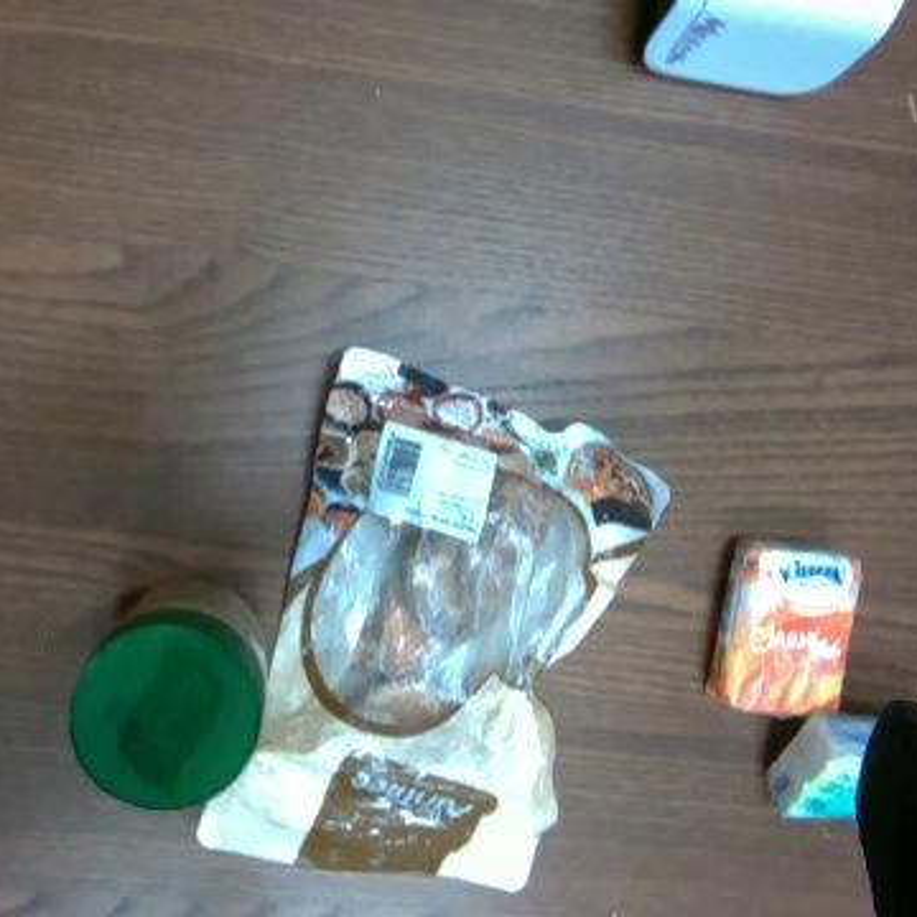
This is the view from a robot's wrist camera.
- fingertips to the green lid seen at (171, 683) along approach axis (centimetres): 14.8
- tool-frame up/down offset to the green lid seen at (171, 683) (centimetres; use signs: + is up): -12.0
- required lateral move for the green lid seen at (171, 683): left
